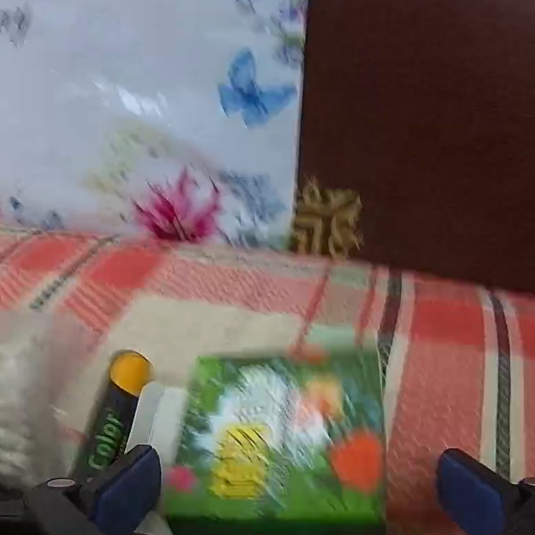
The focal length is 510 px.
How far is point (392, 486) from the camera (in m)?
0.16
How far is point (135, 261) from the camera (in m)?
0.24
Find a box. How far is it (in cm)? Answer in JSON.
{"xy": [280, 459], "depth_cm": 12.1}
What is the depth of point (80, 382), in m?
0.18
